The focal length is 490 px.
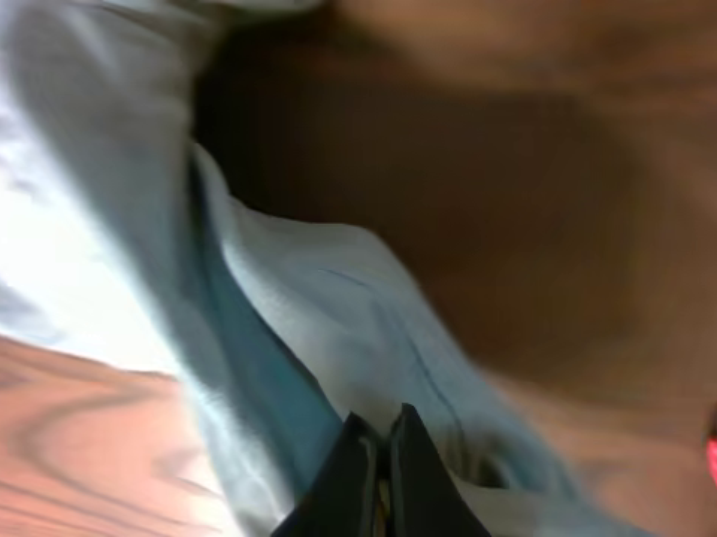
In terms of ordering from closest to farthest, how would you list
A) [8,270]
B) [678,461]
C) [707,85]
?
[707,85] → [678,461] → [8,270]

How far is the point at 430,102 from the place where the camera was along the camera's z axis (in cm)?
24.3

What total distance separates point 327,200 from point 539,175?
0.359 ft

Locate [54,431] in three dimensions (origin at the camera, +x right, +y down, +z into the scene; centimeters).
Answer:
(-18.5, 10.0, 30.5)

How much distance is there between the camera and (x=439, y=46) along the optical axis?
0.783ft

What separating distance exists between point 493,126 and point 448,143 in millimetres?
24

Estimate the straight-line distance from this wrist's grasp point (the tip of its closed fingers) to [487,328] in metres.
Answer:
0.17

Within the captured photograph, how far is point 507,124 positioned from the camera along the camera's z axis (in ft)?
0.78

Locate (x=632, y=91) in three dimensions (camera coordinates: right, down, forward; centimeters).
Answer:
(13.3, -8.6, 22.6)

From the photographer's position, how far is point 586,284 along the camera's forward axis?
0.24 m

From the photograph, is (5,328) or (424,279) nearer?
(424,279)

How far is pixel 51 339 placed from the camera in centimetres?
28.6

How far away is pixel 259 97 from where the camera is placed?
10.14 inches

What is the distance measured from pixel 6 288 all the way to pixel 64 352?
49mm

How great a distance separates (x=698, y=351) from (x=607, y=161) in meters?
0.11

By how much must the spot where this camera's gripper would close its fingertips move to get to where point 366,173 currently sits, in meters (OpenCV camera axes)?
(-0.001, -0.084, 0.158)

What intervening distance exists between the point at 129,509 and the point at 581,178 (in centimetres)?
32.4

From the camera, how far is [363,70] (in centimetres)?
24.7

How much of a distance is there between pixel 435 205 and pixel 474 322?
2.57 inches

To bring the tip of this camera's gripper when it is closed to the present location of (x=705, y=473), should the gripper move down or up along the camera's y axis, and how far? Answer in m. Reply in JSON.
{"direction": "down", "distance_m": 0.073}

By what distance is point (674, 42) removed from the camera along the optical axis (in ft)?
0.72

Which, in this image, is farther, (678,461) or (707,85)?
(678,461)

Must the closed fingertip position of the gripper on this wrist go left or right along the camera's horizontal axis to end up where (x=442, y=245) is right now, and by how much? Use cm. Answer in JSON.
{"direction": "right", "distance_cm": 3.9}

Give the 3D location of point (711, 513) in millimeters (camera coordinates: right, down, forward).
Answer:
(187, 130, 244)

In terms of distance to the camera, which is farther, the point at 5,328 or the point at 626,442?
the point at 5,328

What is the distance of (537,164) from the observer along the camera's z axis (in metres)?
0.24

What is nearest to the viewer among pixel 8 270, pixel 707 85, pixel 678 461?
pixel 707 85
